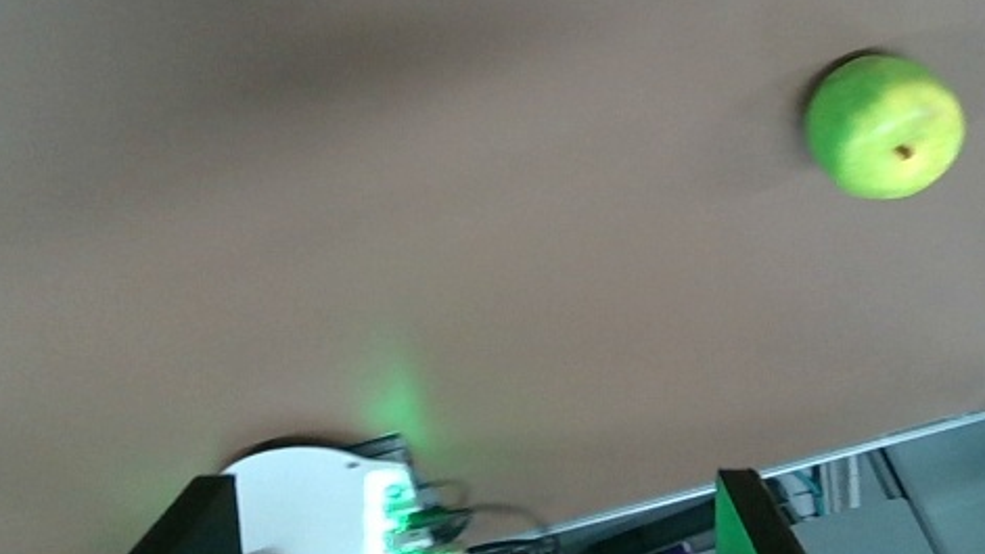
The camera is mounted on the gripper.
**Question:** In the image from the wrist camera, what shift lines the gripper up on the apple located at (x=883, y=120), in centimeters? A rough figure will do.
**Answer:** 21 right, 7 up

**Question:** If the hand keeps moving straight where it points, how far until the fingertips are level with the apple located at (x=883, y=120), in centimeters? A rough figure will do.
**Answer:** 28

